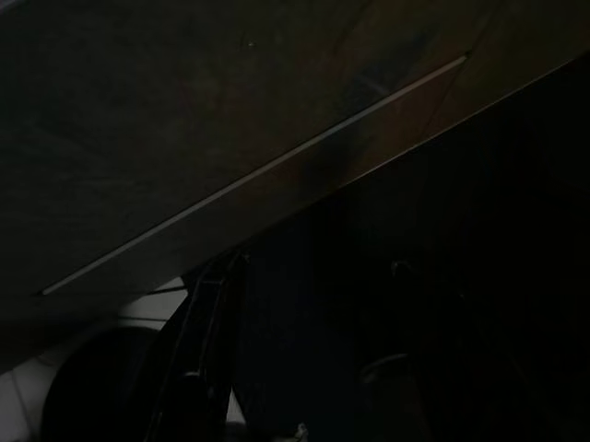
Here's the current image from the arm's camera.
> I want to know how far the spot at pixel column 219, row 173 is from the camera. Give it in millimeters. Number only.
331
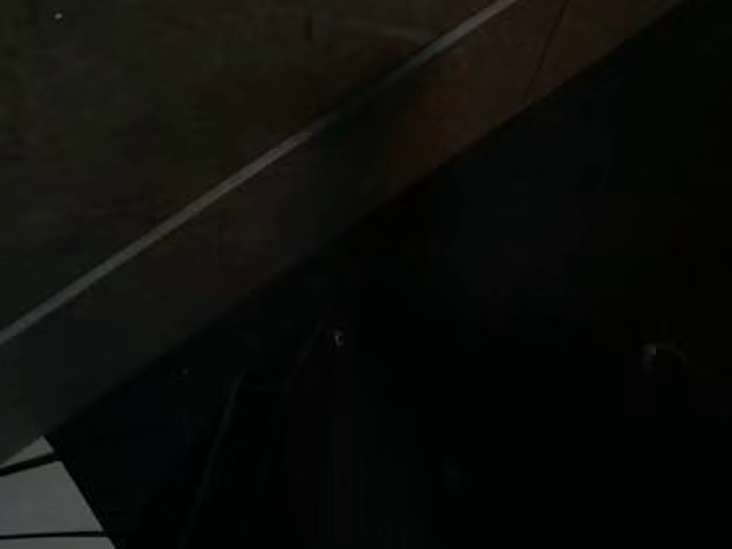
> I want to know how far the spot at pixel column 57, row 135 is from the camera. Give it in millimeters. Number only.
236
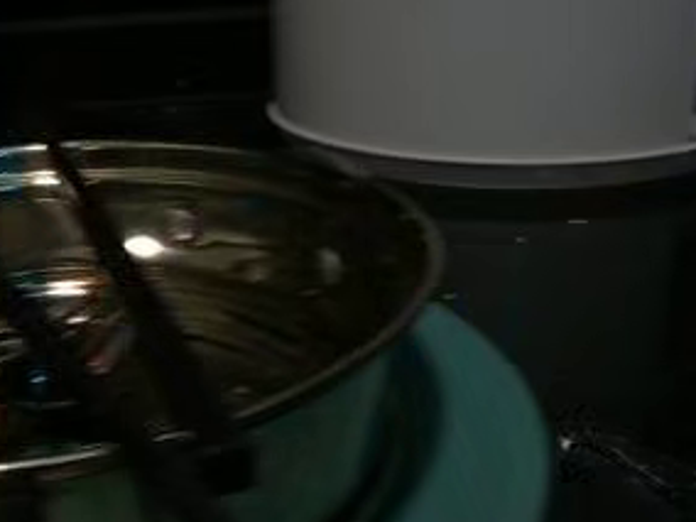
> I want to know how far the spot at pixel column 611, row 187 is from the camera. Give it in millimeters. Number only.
457
